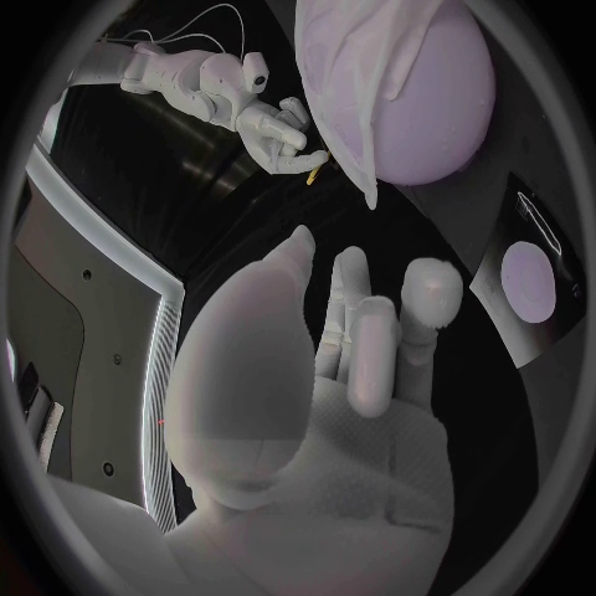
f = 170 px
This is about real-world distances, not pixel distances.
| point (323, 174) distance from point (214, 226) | 82.0 cm |
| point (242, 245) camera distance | 100.7 cm |
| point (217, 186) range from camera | 94.2 cm |
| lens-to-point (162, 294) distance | 109.2 cm |
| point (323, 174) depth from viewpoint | 85.3 cm |
